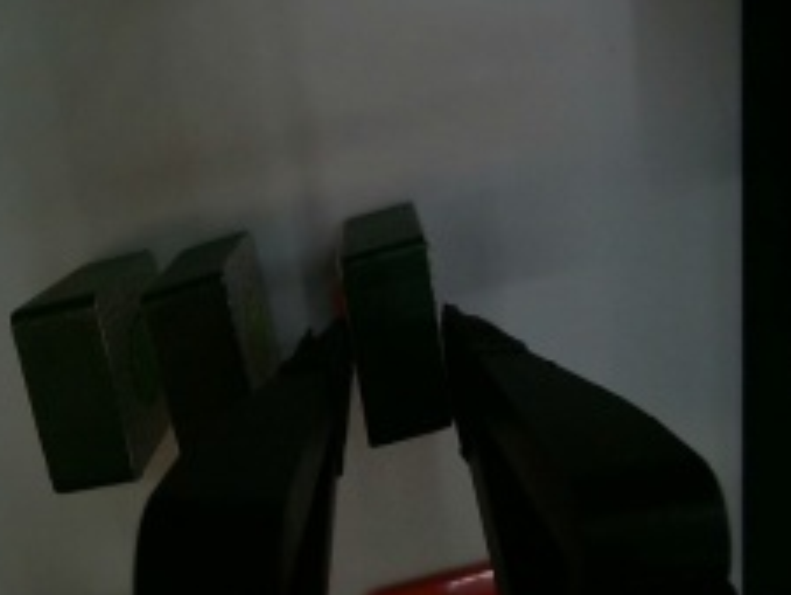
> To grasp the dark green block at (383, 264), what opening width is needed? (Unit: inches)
0.8 in
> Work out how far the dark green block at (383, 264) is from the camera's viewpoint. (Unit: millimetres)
130 mm
